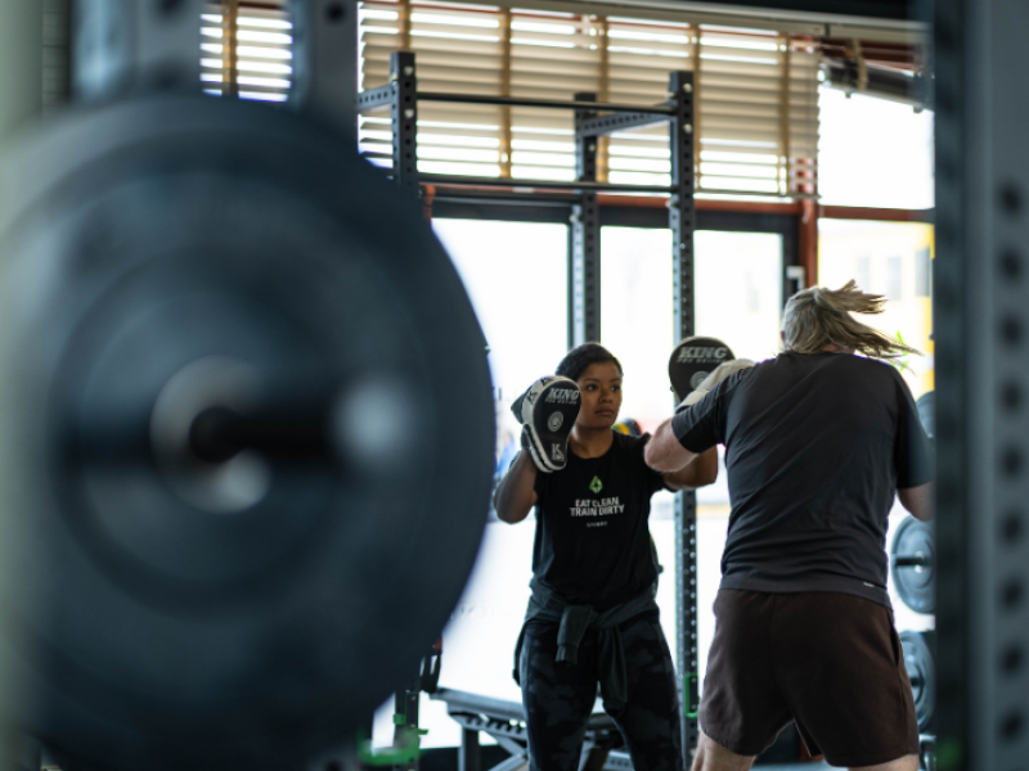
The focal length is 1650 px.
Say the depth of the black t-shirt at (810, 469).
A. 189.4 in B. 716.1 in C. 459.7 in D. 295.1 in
A
